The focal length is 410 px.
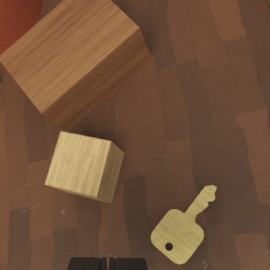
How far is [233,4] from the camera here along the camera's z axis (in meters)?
0.24

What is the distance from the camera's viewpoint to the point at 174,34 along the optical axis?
245 millimetres

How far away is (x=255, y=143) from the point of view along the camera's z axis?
8.61 inches

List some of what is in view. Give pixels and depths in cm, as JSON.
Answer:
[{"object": "block", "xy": [85, 166], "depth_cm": 20.4}, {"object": "key", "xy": [183, 229], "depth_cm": 21.1}]

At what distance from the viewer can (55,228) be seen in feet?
0.75

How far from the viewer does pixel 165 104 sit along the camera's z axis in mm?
235

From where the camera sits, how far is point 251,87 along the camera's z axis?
227mm
